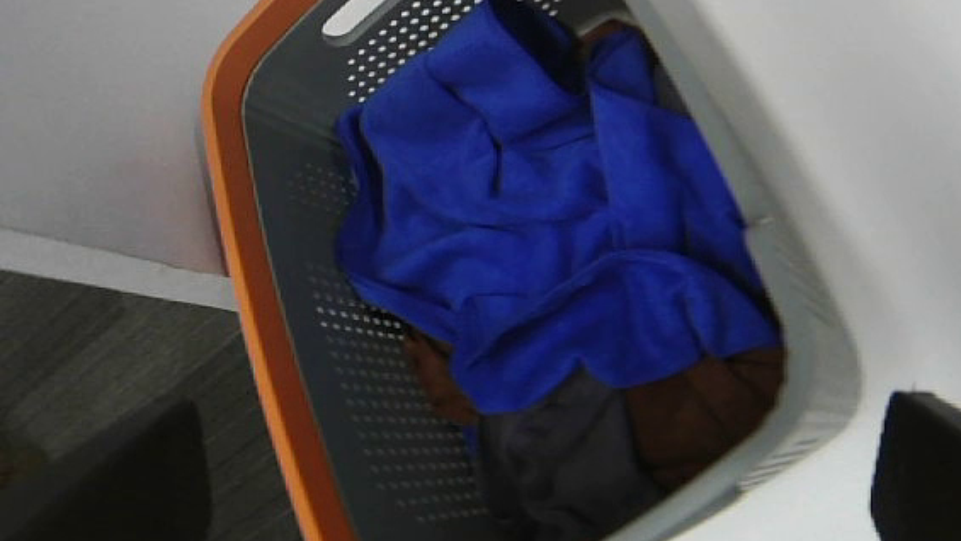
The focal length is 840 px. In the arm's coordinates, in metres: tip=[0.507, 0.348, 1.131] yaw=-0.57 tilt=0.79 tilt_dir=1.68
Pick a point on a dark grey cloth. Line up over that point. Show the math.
Dark grey cloth: at (572, 460)
Spot straight below the gripper: (922, 437)
Error right in the image ~ -0.176 m
Error up in the image ~ -0.015 m
Image right, in the arm's axes = (cos(yaw), sin(yaw)) = (cos(-0.57), sin(-0.57)) = (0.842, -0.540)
Image up, in the arm's axes = (-sin(yaw), cos(yaw)) = (0.540, 0.842)
Move = error right * image right + error up * image up = -0.176 * (0.842, -0.540) + (-0.015) * (0.540, 0.842) = (-0.156, 0.082) m
Goal = tip + move = (0.507, 0.348) + (-0.156, 0.082) = (0.351, 0.430) m
Distance to move = sqrt((-0.156)**2 + 0.082**2) = 0.176 m
Lined up already (within 0.02 m)? 0.176 >= 0.02, so no
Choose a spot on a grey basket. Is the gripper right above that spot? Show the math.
Grey basket: at (255, 290)
Spot straight below the gripper: (922, 437)
Error right in the image ~ -0.309 m
Error up in the image ~ 0.076 m
Image right, in the arm's axes = (cos(yaw), sin(yaw)) = (cos(-0.57), sin(-0.57)) = (0.842, -0.540)
Image up, in the arm's axes = (-sin(yaw), cos(yaw)) = (0.540, 0.842)
Move = error right * image right + error up * image up = -0.309 * (0.842, -0.540) + 0.076 * (0.540, 0.842) = (-0.219, 0.231) m
Goal = tip + move = (0.507, 0.348) + (-0.219, 0.231) = (0.288, 0.579) m
Distance to move = sqrt((-0.219)**2 + 0.231**2) = 0.318 m
Lined up (within 0.02 m)? 0.318 >= 0.02, so no
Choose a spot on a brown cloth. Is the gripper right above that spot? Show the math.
Brown cloth: at (706, 410)
Spot straight below the gripper: (922, 437)
Error right in the image ~ -0.100 m
Error up in the image ~ 0.013 m
Image right, in the arm's axes = (cos(yaw), sin(yaw)) = (cos(-0.57), sin(-0.57)) = (0.842, -0.540)
Image up, in the arm's axes = (-sin(yaw), cos(yaw)) = (0.540, 0.842)
Move = error right * image right + error up * image up = -0.100 * (0.842, -0.540) + 0.013 * (0.540, 0.842) = (-0.077, 0.065) m
Goal = tip + move = (0.507, 0.348) + (-0.077, 0.065) = (0.430, 0.413) m
Distance to move = sqrt((-0.077)**2 + 0.065**2) = 0.101 m
Lined up (within 0.02 m)? 0.101 >= 0.02, so no
